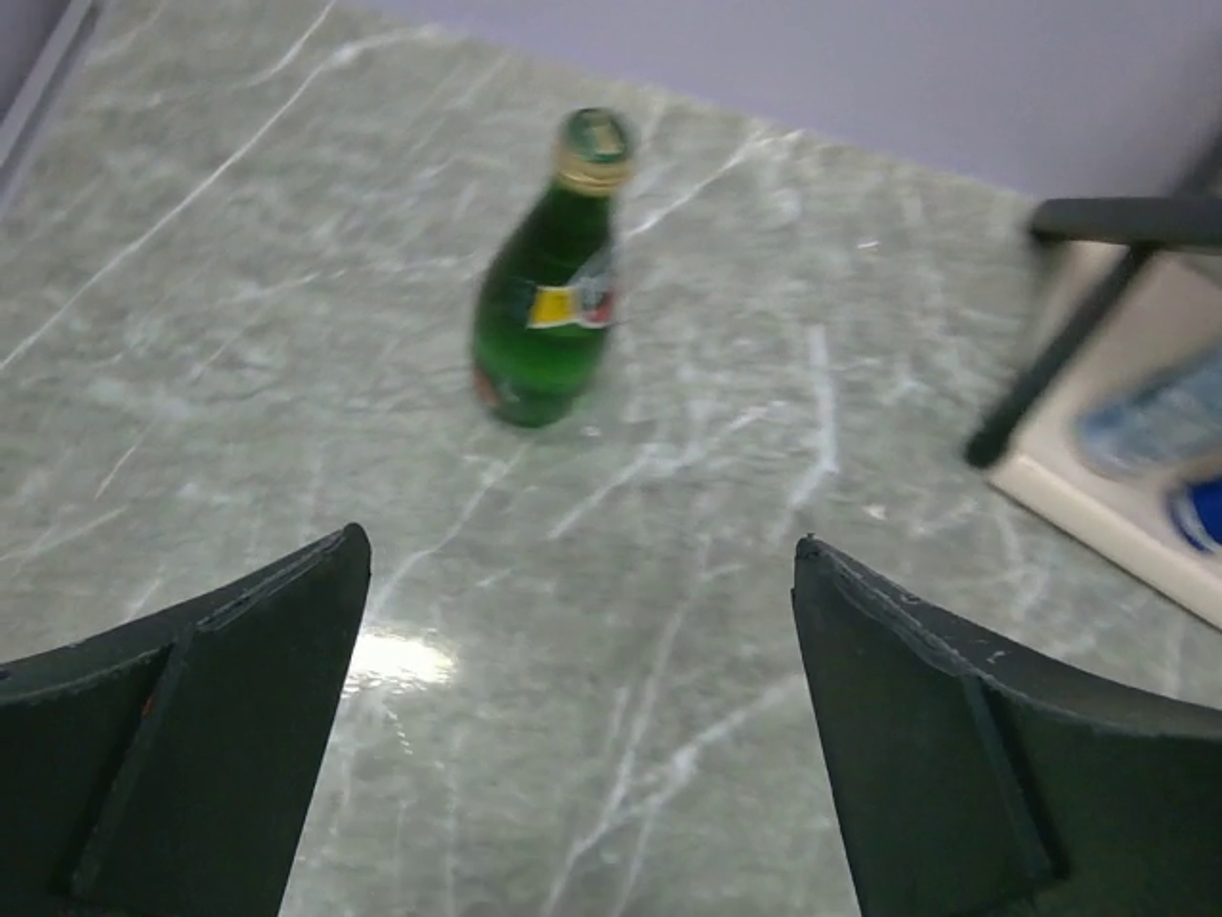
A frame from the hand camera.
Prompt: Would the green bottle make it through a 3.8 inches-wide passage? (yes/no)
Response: yes

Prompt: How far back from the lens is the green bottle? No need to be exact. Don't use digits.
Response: twelve inches

